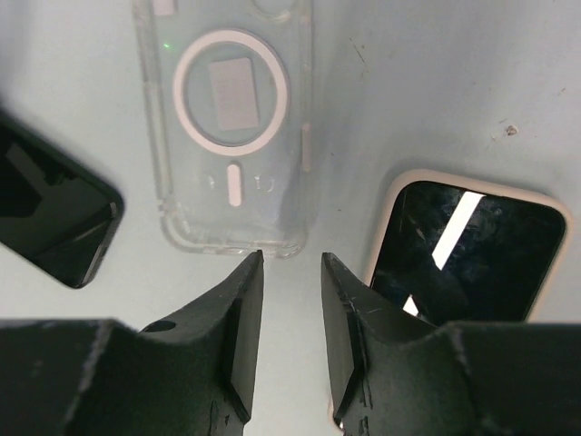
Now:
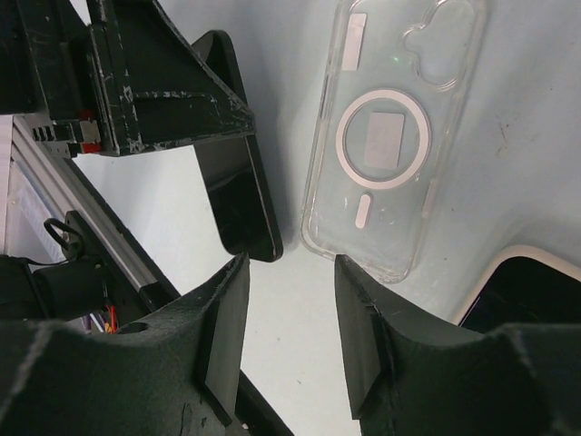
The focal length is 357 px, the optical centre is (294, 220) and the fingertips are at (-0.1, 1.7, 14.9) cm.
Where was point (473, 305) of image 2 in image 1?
[382, 248]
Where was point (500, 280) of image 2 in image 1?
[401, 212]
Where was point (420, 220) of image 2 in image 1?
[303, 175]
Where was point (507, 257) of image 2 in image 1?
[401, 187]
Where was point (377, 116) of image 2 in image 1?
[218, 67]
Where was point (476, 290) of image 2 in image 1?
[380, 232]
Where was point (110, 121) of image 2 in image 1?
out of view
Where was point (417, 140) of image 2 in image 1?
[272, 84]
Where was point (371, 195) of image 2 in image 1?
[239, 164]
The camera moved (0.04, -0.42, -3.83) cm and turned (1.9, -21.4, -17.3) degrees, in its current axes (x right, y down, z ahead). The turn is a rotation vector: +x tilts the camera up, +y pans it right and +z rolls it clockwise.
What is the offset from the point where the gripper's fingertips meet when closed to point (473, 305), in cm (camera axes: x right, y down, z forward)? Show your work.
In image 1: (382, 248)
Lens distortion: small
Corrected for the turn = (382, 248) rotated by (-1.9, 21.4, 17.3) degrees = (527, 318)
Shift in x = 527 - 473 = 54 px
Pixels from centre = 527 - 294 = 233 px
Depth = (focal length * move right - pixels from centre * move ahead) / shift = (357 * 0.04 - 233 * (-3.83)) / 54 = (14.28 - (-892.39)) / 54 = 906.67 / 54 = 16.8 cm
Right of the camera = (x - centre x) * depth / focal length = (473 - 294) * 16.8 / 357 = 8.4 cm
Down from the camera = (y - centre y) * depth / focal length = (305 - 220) * 16.8 / 357 = 4.0 cm
Offset = (right, down, depth) - fingertips = (8.4, 4.0, 16.8) - (-0.1, 1.7, 14.9) = (8.5, 2.3, 1.9) cm
If I closed now, would that point be between the fingertips? no
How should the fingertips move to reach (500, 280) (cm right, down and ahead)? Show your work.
In image 1: (401, 212)
Lens distortion: small
Corrected for the turn = (401, 212) rotated by (-1.9, 21.4, 17.3) degrees = (566, 286)
Shift in x = 566 - 500 = 66 px
Pixels from centre = 566 - 294 = 272 px
Depth = (focal length * move right - pixels from centre * move ahead) / shift = (357 * 0.04 - 272 * (-3.83)) / 66 = (14.28 - (-1041.76)) / 66 = 1056.04 / 66 = 16.0 cm
Right of the camera = (x - centre x) * depth / focal length = (500 - 294) * 16.0 / 357 = 9.2 cm
Down from the camera = (y - centre y) * depth / focal length = (280 - 220) * 16.0 / 357 = 2.7 cm
Offset = (right, down, depth) - fingertips = (9.2, 2.7, 16.0) - (-0.1, 1.7, 14.9) = (9.3, 1.0, 1.1) cm
If I closed now, would that point be between the fingertips? no
